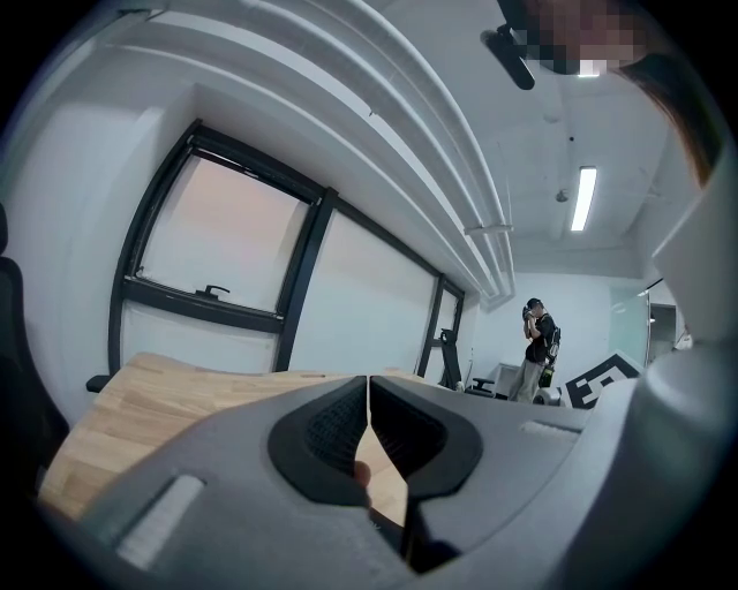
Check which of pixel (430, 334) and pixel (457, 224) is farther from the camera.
Pixel (430, 334)
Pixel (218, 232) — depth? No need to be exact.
722 millimetres
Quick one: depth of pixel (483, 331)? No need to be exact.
3188 millimetres
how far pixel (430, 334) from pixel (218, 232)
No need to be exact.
2309 millimetres
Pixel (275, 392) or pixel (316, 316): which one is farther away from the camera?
Pixel (316, 316)
